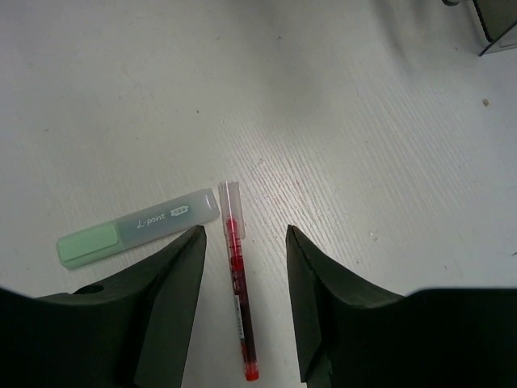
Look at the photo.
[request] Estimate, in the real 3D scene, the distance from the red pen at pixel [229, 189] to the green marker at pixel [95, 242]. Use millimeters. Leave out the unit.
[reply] 104
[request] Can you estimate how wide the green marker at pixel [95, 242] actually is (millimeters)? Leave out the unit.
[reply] 23
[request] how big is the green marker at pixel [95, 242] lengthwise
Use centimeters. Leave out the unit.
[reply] 12.1
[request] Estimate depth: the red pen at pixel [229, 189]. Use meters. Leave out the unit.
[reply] 0.245
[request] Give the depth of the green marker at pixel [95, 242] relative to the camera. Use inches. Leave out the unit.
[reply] 9.0
